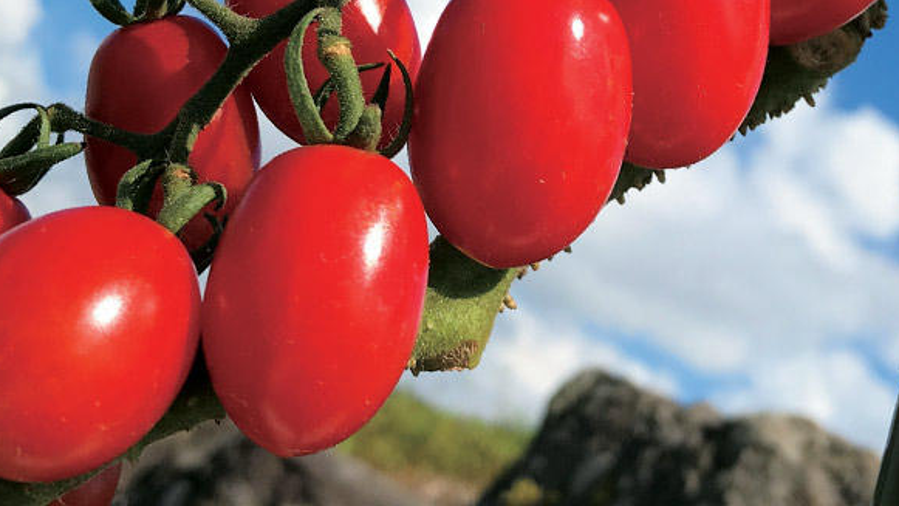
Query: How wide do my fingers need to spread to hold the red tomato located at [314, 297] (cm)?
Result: 2.6 centimeters.
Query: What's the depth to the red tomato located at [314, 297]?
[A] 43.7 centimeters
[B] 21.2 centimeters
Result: B
